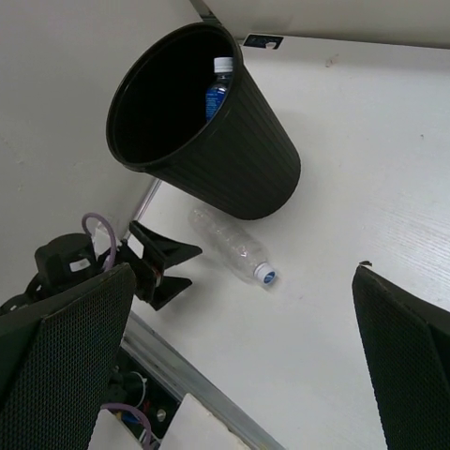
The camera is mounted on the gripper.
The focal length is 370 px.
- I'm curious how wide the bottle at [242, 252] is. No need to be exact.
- 0.07 m
